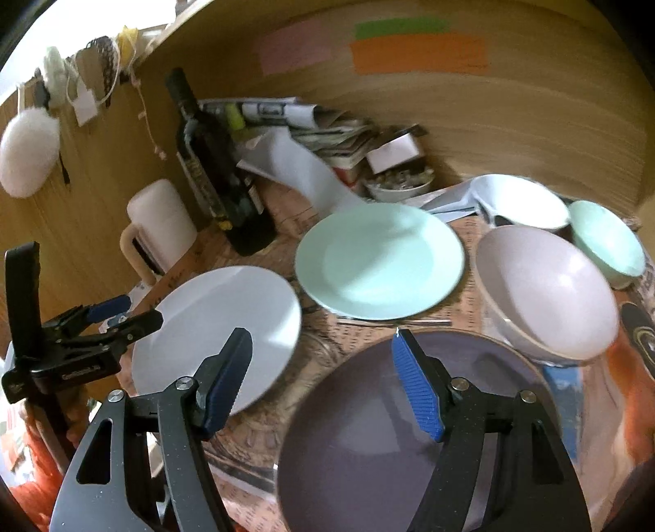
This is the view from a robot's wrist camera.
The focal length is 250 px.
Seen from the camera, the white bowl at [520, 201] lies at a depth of 26 centimeters.
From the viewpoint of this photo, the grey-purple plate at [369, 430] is 15 centimeters away.
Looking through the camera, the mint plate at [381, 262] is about 27 centimeters away.
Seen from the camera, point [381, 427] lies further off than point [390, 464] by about 2 centimeters.
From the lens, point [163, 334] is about 25 centimeters away.
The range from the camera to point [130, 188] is 29 centimeters.
